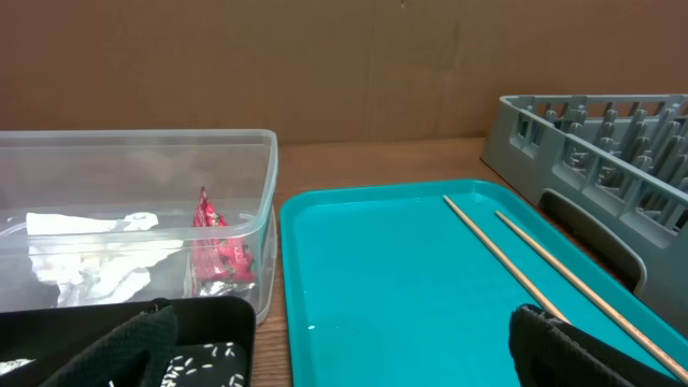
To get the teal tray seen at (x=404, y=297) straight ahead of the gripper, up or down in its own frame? Down
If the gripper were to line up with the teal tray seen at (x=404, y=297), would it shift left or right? Right
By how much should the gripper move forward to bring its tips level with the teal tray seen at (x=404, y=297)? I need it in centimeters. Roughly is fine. ~17 centimeters
